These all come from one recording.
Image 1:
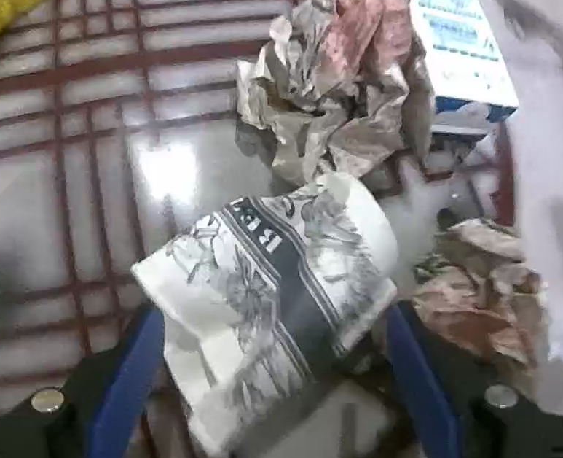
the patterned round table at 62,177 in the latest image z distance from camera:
0.171 m
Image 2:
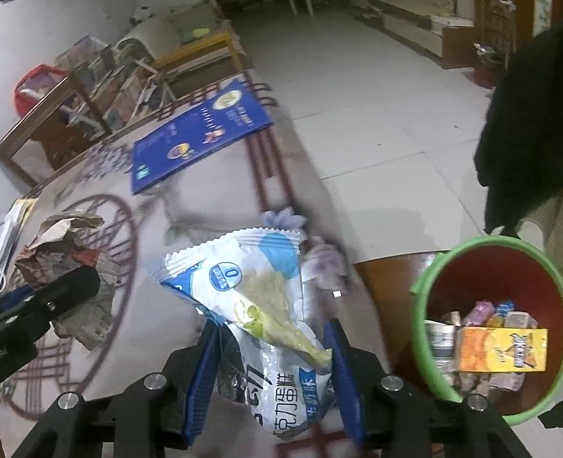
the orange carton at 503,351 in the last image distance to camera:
0.265 m
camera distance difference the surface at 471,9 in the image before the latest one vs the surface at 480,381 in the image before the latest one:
0.122 m
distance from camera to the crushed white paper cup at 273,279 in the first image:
0.134 m
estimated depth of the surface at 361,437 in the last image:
0.058 m
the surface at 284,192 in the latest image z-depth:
0.360 m
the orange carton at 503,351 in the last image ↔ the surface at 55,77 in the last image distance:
1.666 m
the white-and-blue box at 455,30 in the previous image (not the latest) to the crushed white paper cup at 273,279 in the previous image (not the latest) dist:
0.155 m
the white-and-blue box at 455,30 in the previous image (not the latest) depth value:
0.194 m
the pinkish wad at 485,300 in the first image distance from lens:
0.159 m
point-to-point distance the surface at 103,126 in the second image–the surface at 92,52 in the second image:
0.838 m
